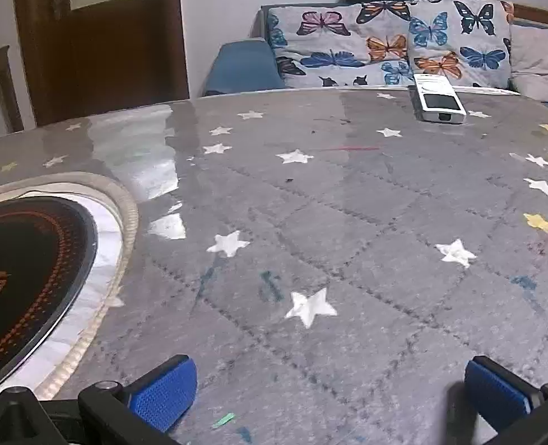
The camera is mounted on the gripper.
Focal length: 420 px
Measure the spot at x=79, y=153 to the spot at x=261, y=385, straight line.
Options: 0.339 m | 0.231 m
0.339 m
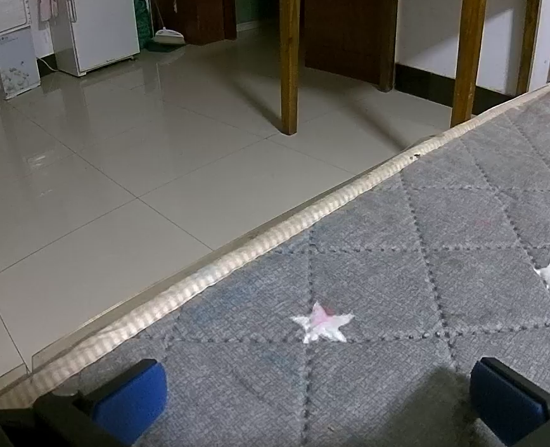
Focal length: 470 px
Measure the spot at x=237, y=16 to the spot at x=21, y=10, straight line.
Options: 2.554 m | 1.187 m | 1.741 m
1.741 m
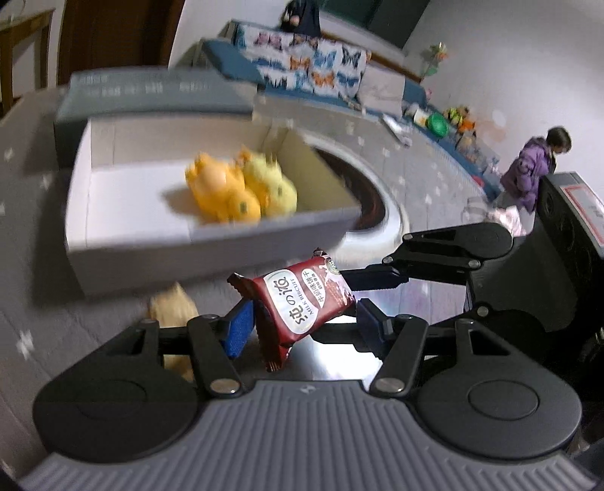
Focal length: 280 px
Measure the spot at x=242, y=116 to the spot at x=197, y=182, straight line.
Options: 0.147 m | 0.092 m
0.147 m
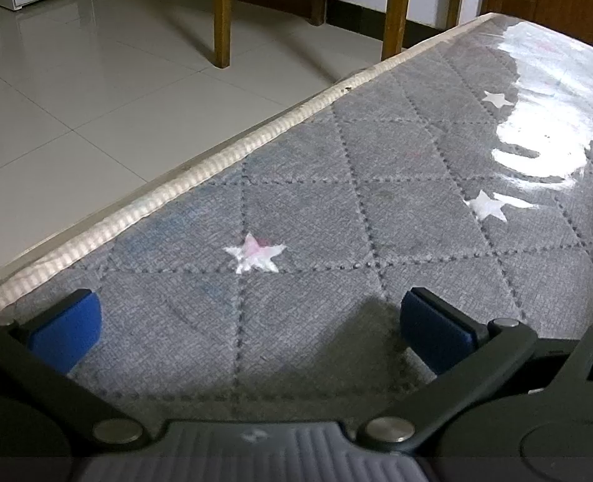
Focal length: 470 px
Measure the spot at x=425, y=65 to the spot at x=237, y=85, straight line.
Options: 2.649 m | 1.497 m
1.497 m
